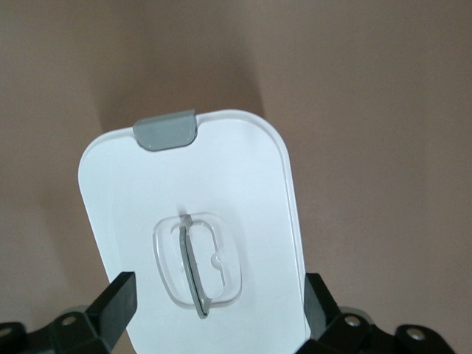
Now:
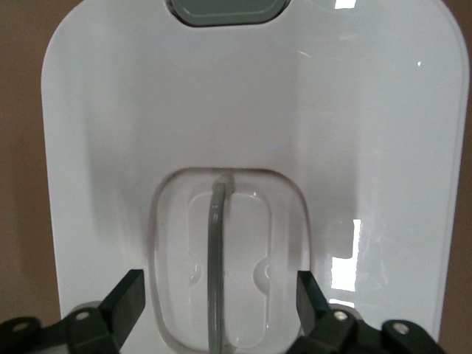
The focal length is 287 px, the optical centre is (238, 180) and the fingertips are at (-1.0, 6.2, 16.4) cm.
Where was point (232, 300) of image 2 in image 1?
[203, 275]
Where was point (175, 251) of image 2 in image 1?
[169, 257]
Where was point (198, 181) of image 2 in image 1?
[174, 222]
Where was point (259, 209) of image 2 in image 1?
[206, 230]
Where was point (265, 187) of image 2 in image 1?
[207, 219]
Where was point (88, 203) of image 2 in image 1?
[118, 243]
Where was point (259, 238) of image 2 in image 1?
[210, 244]
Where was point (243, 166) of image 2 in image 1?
[193, 212]
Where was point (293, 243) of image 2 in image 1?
[227, 242]
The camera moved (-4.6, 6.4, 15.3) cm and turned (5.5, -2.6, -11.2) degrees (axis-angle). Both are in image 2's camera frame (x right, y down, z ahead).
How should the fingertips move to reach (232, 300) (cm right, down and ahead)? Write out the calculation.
Same point in image 1: (203, 275)
Lens distortion: small
With the camera's turn undone = (203, 275) rotated by (-5.5, 2.6, 11.2) degrees = (194, 298)
Disparity in x = 194 - 232 = -38 px
Pixels from centre = 194 - 238 = -44 px
Depth = (focal length * move right - pixels from centre * move ahead) / disparity = (287 * (-4.6) - (-44) * 15.3) / (-38) = (-1320.2 - (-673.2)) / (-38) = -647 / (-38) = 17.0 cm
Right of the camera = (x - centre x) * depth / focal length = (232 - 238) * 17.0 / 287 = -0.4 cm
Down from the camera = (y - centre y) * depth / focal length = (300 - 180) * 17.0 / 287 = 7.1 cm
From the fingertips = (right, down, depth) - fingertips = (-0.4, 7.1, 17.0) - (-1.0, 6.2, 16.4) = (0.6, 0.9, 0.6) cm
Would the fingertips close on that exact spot? maybe
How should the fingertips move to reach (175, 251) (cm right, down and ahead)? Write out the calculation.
Same point in image 1: (169, 257)
Lens distortion: small, but the shift is too small to rely on once the turn is undone
Estimated depth ≈ 17.6 cm
Right of the camera = (x - centre x) * depth / focal length = (175 - 238) * 17.6 / 287 = -3.9 cm
Down from the camera = (y - centre y) * depth / focal length = (251 - 180) * 17.6 / 287 = 4.4 cm
From the fingertips = (right, down, depth) - fingertips = (-3.9, 4.4, 17.6) - (-1.0, 6.2, 16.4) = (-2.9, -1.8, 1.2) cm
Would the fingertips close on that exact spot? maybe
